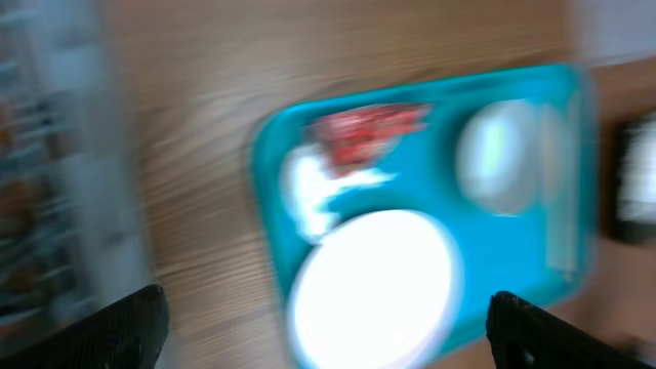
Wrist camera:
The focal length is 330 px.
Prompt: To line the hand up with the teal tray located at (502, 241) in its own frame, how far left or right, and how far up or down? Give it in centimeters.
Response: Right 21.6 centimeters, down 17.1 centimeters

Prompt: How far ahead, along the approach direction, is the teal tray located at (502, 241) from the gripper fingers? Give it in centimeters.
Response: 26.8 centimeters

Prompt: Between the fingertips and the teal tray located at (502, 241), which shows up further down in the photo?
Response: The fingertips

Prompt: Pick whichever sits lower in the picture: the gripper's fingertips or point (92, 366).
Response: Point (92, 366)

